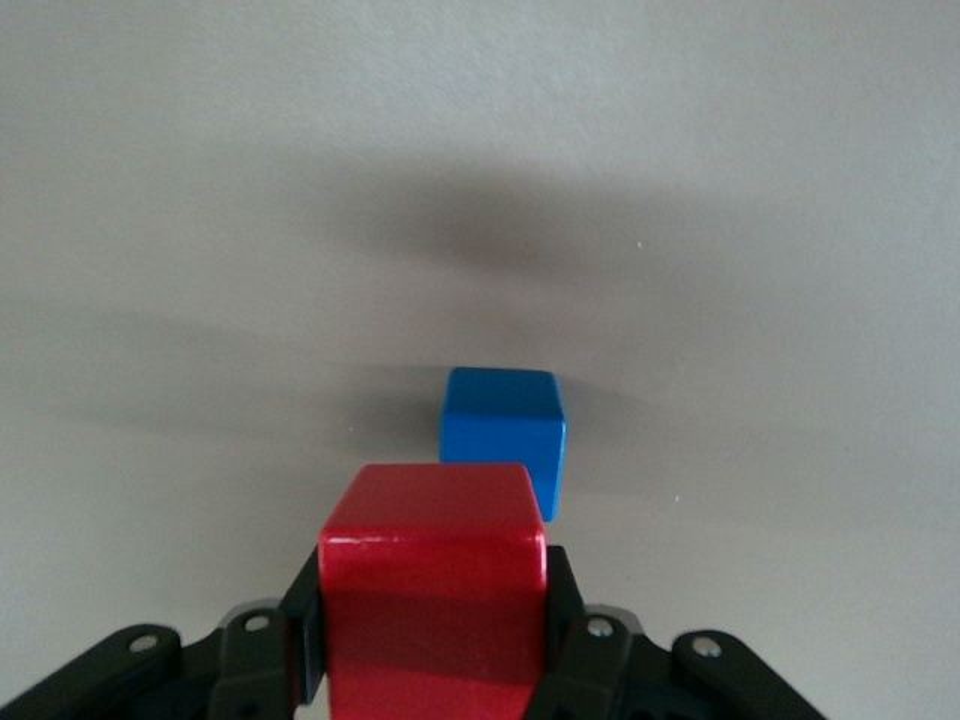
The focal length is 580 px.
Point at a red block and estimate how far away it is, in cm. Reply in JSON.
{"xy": [431, 548], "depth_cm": 12.6}
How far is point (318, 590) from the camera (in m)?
0.136
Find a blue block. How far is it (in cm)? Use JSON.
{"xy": [501, 413], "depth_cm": 22.9}
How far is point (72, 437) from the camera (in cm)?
28.7
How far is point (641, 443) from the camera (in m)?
0.284
